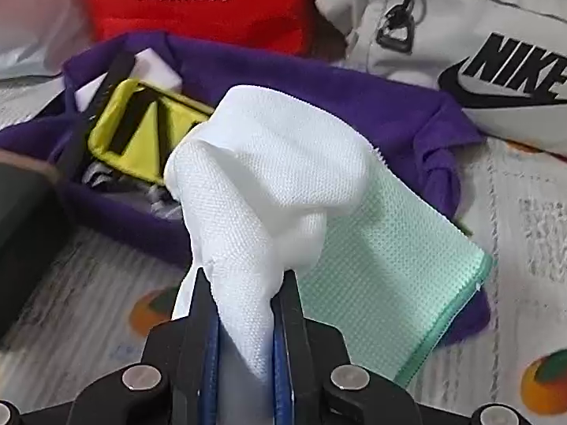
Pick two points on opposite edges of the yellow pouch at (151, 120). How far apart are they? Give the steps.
Real size ~ 7.3 cm
Edges: (120, 172), (169, 91)
Apparent size = sqrt((169 - 120)**2 + (172 - 91)**2) = 95 px
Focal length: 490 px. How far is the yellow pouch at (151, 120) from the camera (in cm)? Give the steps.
Distance from the camera = focal length * real size / apparent size = 490 * 7.3 / 95 = 37.7 cm
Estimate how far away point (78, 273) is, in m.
0.319
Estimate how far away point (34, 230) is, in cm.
29.5
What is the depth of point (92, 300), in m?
0.303
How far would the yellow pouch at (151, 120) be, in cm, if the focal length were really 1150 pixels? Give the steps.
Distance from the camera = focal length * real size / apparent size = 1150 * 7.3 / 95 = 88.4 cm
